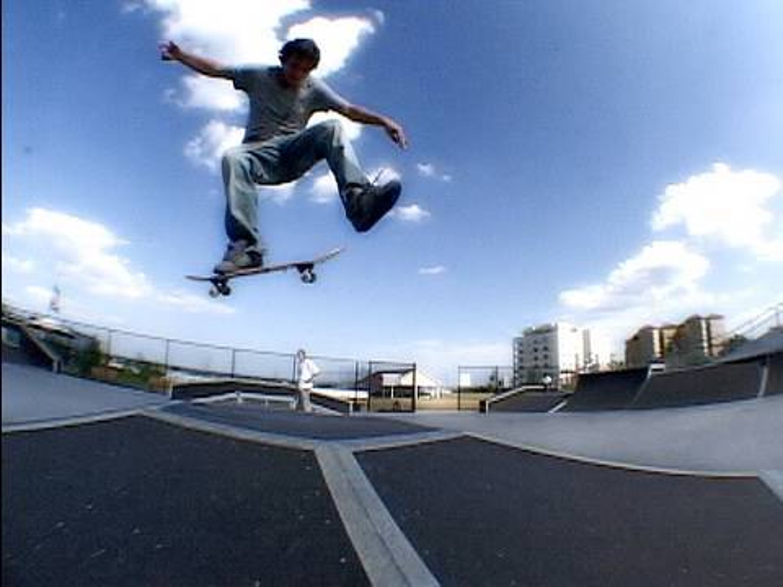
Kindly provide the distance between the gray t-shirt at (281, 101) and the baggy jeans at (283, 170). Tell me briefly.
0.35 m
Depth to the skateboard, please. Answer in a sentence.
It's about 3.00 m away.
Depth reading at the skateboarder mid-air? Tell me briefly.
About 3.22 m.
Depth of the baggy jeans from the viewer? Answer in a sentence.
The camera is 3.20 m from the baggy jeans.
